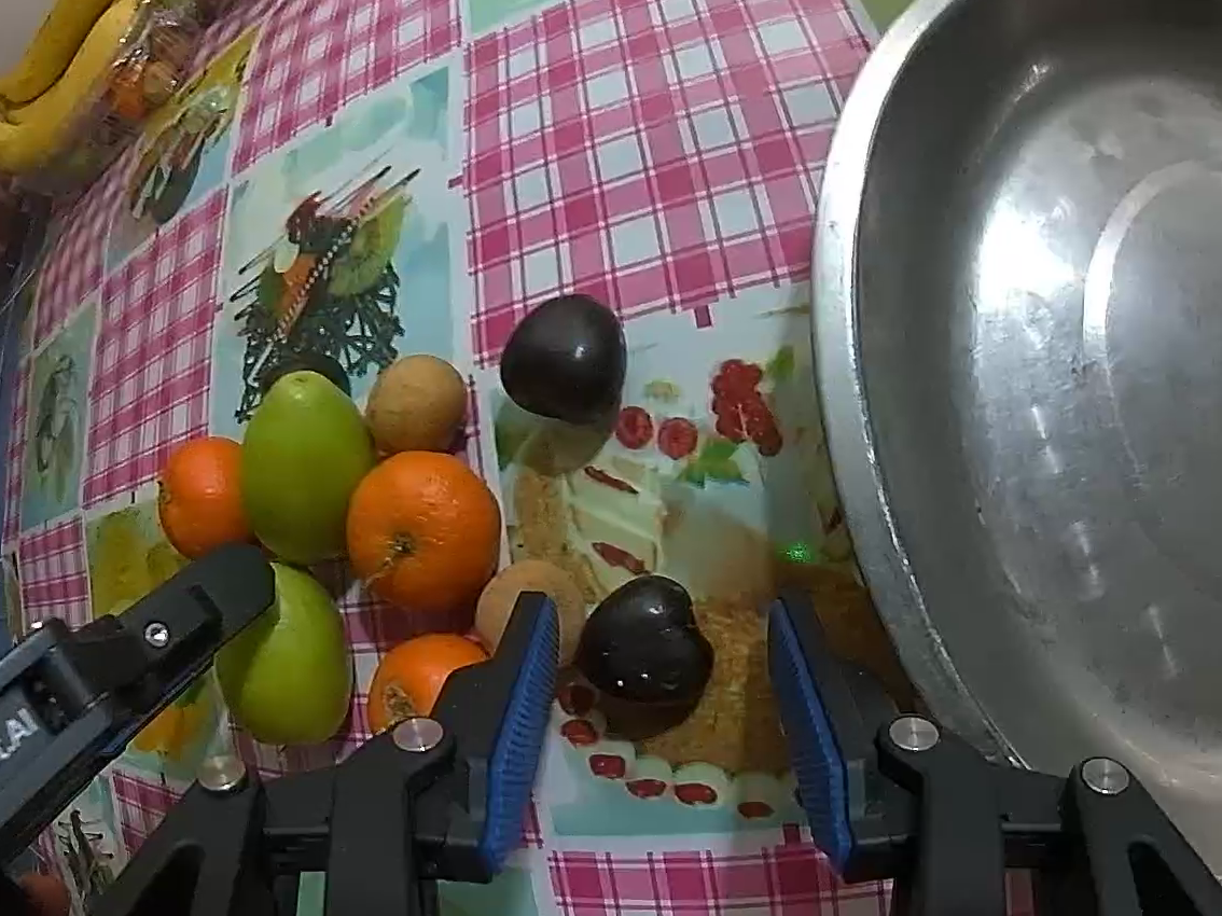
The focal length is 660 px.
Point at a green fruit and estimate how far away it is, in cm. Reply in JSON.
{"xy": [309, 442], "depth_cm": 14.0}
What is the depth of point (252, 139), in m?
0.229
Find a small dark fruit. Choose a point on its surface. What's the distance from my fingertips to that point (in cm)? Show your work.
Where the fingertips would meet: at (662, 624), depth: about 12.9 cm
Small dark fruit: at (560, 364), depth: about 13.9 cm
Ahead = object depth - fingertip depth = 13.9 - 12.9 = 1.0 cm
Right of the fingertips: about -2.1 cm
Down from the fingertips: about -5.3 cm
Straight-line distance = sqrt(ahead^2 + right^2 + down^2) = sqrt(1.0^2 + (-2.1)^2 + (-5.3)^2) = 5.8 cm
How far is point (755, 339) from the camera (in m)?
0.148
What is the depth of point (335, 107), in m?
0.212
